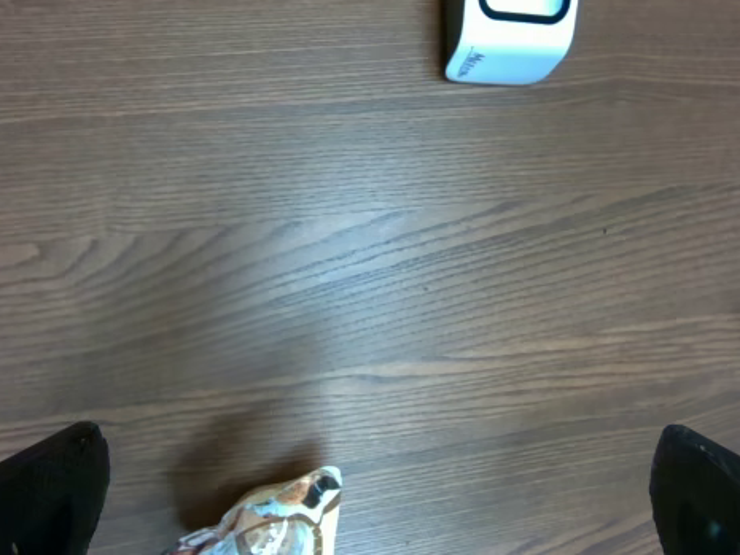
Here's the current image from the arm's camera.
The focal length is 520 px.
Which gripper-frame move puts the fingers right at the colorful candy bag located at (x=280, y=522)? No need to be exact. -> Head 61 millimeters to the left, 228 millimeters down and 162 millimeters forward.
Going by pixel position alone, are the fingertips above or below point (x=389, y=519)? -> The fingertips appear above point (x=389, y=519) in the shot.
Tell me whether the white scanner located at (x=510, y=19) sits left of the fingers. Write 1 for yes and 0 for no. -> 0
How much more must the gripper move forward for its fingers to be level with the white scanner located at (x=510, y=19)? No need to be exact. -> 349 millimeters in the pointing direction.
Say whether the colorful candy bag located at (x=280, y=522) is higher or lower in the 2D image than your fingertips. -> The colorful candy bag located at (x=280, y=522) is lower in the 2D image.
